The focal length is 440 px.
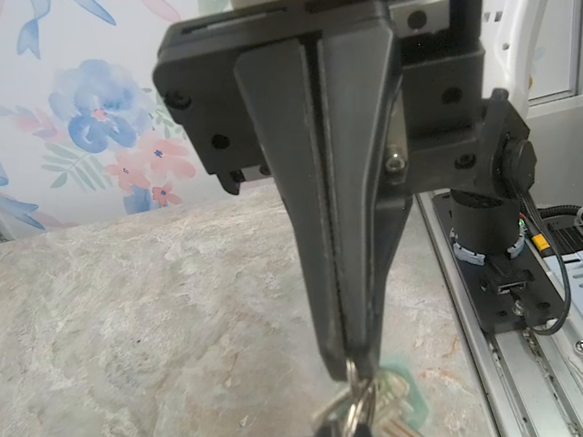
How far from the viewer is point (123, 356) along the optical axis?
462mm

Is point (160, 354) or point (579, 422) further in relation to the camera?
point (160, 354)

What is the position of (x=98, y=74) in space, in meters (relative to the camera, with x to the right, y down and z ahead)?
(-0.278, -0.199, 0.668)

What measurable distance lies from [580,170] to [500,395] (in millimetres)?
301

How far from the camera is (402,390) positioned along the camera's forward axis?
33.0 centimetres

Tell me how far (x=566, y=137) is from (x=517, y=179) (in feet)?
0.907

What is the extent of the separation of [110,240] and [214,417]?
365 millimetres

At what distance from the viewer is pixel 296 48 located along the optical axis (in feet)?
0.380

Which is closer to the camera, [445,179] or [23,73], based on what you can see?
[445,179]

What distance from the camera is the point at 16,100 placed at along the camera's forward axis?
27.56 inches

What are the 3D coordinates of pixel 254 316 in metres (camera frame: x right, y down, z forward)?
(-0.034, 0.091, 0.449)

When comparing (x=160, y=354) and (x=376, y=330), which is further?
(x=160, y=354)

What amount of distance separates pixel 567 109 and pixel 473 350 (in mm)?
425

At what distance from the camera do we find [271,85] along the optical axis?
4.50 inches

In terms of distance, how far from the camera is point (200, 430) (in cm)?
36.7

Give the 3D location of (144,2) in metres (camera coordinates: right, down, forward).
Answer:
(-0.196, -0.276, 0.608)

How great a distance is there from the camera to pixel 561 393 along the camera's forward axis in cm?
29.5

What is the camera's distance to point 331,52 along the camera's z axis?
0.112 metres

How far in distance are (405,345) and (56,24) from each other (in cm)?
61.0

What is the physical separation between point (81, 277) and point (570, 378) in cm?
56.1

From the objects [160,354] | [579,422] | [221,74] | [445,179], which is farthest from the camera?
[160,354]

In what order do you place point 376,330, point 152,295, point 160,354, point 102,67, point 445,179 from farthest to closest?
1. point 102,67
2. point 152,295
3. point 160,354
4. point 445,179
5. point 376,330

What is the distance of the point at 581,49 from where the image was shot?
0.575m
